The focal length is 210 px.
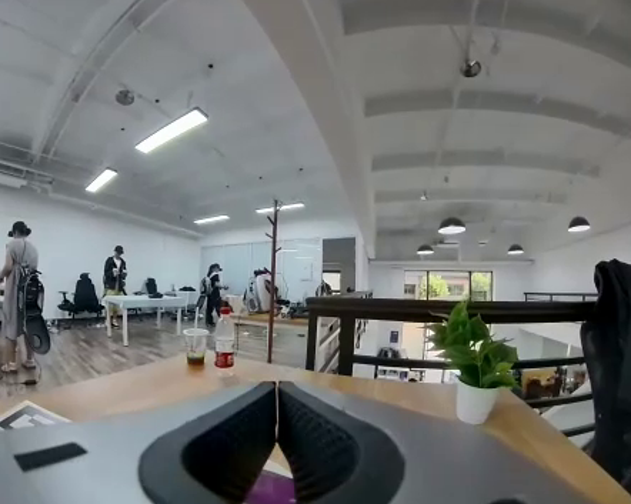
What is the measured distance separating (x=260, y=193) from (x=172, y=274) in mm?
3411

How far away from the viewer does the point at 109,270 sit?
3.012 meters

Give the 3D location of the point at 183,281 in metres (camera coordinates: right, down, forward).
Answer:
(-3.836, 0.824, 5.513)

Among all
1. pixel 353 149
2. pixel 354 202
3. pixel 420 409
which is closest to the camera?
pixel 420 409

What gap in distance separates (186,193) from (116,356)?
4.405 m

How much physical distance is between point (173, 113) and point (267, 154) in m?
1.792

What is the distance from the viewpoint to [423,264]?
6068mm

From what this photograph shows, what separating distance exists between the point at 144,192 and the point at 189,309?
3.421 m

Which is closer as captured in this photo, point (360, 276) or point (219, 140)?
point (219, 140)

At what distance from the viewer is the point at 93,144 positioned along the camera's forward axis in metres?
2.457

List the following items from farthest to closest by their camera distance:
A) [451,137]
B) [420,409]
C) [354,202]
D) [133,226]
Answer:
[133,226], [451,137], [354,202], [420,409]

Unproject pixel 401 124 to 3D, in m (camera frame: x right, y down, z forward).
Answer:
(1.336, -1.912, 3.048)

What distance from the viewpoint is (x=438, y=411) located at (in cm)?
41.4

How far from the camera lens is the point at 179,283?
5.399 m

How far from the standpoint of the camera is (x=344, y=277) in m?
5.209

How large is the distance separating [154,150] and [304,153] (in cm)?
278.8

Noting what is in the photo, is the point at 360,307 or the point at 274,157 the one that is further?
the point at 274,157

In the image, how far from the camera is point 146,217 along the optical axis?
4.507m

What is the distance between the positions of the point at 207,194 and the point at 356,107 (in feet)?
13.880

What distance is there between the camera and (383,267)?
6408 mm

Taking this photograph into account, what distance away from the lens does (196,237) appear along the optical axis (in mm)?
6063

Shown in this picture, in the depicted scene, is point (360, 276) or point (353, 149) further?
point (360, 276)

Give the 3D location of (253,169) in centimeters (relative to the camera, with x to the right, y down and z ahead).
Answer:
(-124.4, -175.2, 428.0)
